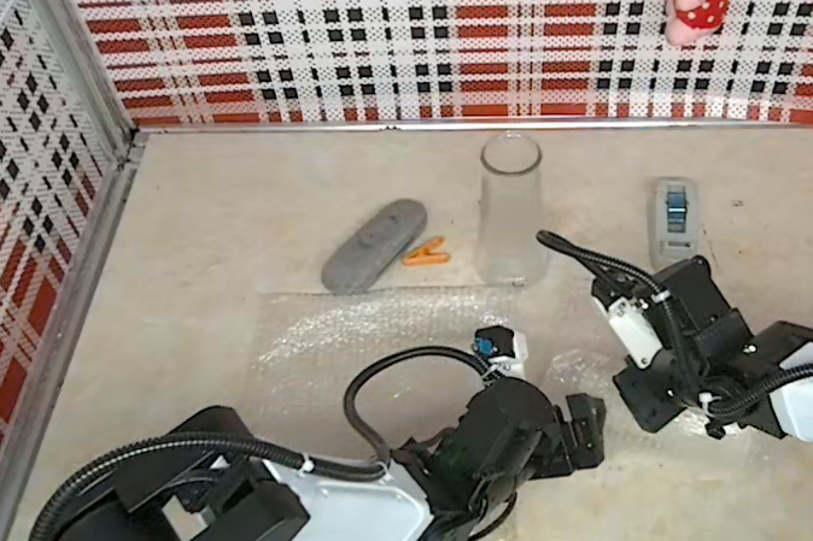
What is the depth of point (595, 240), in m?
1.120
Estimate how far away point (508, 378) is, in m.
0.738
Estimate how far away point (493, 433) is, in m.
0.683
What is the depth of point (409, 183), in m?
1.194
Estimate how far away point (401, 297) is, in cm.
103.3
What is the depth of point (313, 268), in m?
1.089
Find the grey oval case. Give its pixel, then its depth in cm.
(368, 254), 106.1 cm
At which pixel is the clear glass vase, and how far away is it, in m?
(512, 212), 0.995 m
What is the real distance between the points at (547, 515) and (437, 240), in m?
0.371
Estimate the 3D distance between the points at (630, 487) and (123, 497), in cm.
55.3
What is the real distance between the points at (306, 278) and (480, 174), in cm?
28.2
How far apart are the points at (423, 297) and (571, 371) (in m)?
0.216
